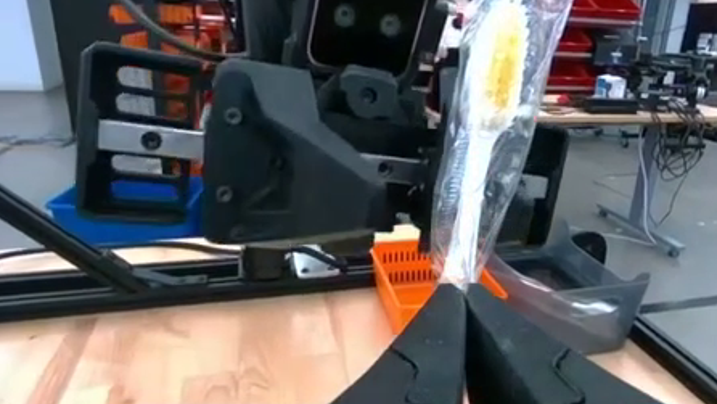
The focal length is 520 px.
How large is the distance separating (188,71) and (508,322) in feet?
0.488

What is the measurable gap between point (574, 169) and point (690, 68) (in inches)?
63.92

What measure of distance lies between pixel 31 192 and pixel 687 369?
3508 mm

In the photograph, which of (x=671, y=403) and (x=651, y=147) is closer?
(x=671, y=403)

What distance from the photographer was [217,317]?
1.852ft

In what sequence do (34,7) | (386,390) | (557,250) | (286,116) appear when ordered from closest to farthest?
(386,390) < (286,116) < (557,250) < (34,7)

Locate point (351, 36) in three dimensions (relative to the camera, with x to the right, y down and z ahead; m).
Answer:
(-0.002, -0.066, 0.208)

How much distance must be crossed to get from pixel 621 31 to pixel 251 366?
526.2 cm

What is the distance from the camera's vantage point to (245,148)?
6.68 inches

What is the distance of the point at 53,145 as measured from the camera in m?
4.103

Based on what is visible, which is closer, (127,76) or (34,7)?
(127,76)

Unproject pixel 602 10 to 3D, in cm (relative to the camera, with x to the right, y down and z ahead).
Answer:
(227.3, -178.6, 466.1)

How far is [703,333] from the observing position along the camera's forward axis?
77.61 inches

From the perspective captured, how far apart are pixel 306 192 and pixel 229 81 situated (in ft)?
0.152

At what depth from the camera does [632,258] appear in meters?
2.646

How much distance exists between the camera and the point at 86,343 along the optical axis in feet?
1.705

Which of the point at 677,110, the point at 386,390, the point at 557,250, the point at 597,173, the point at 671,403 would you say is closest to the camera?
the point at 386,390

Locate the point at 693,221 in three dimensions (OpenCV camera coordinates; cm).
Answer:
(217.4, 12.4, 315.3)

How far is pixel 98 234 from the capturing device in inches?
84.38

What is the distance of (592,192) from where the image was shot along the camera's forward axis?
3.613 meters

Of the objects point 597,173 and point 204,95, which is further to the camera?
point 597,173

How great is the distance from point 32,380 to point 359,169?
18.48 inches

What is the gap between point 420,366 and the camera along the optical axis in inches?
2.67
